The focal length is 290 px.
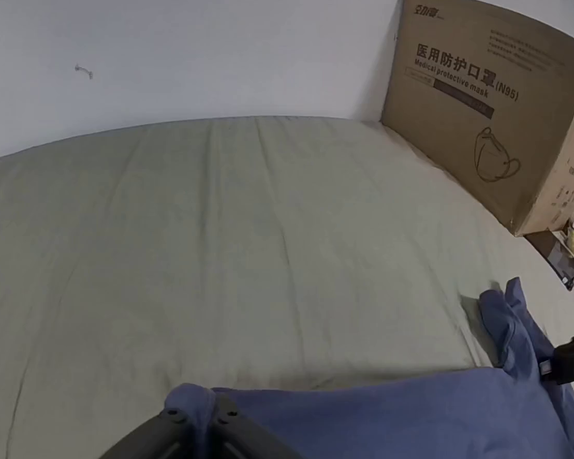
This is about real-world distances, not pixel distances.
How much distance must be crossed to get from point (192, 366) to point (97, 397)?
0.09m

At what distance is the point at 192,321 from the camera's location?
10.83 inches

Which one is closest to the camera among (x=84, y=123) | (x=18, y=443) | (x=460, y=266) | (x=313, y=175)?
(x=18, y=443)

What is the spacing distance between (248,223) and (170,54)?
0.54m

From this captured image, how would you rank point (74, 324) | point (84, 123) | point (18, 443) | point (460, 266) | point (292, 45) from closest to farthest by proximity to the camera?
1. point (18, 443)
2. point (74, 324)
3. point (460, 266)
4. point (84, 123)
5. point (292, 45)

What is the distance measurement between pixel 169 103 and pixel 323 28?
1.611ft

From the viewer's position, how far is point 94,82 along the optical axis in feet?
1.90

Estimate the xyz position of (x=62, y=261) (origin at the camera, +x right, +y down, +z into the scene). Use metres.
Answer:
(-0.281, 0.034, 0.295)

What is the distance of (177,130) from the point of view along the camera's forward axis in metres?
0.66

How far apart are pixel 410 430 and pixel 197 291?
10.24 inches

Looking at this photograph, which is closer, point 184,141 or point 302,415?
point 302,415

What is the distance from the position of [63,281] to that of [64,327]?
0.07 m

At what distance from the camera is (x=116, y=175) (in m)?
0.47

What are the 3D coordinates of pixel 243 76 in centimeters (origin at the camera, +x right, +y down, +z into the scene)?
(-9.5, -42.4, 74.7)

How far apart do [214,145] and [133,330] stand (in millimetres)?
459

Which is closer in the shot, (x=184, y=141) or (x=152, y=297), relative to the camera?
(x=152, y=297)

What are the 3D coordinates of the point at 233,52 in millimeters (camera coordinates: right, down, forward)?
(-110, -475, 693)

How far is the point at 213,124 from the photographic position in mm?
714

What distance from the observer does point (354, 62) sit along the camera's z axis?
84.6 centimetres

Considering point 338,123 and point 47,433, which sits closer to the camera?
point 47,433

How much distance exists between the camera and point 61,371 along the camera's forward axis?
0.19 meters

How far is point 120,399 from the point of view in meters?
0.20

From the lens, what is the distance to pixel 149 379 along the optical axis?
21.7 cm
